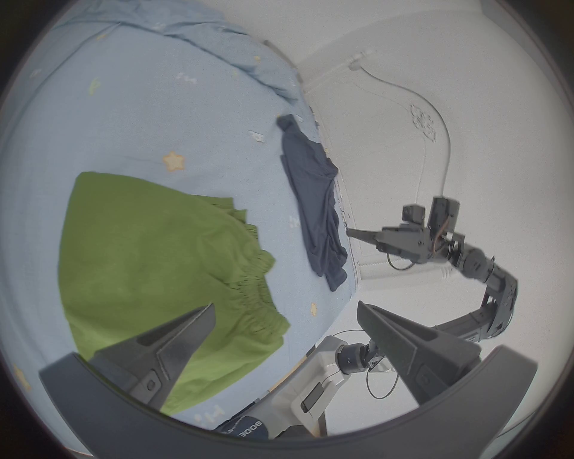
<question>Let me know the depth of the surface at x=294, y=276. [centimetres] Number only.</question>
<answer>35.8</answer>
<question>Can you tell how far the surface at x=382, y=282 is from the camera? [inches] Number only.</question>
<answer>25.8</answer>
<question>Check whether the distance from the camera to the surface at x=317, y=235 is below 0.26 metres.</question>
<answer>no</answer>
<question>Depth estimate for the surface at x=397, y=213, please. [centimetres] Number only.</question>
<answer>62.2</answer>
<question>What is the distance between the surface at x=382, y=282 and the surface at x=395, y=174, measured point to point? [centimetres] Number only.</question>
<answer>51.9</answer>
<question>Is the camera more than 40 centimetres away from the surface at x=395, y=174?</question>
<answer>yes</answer>
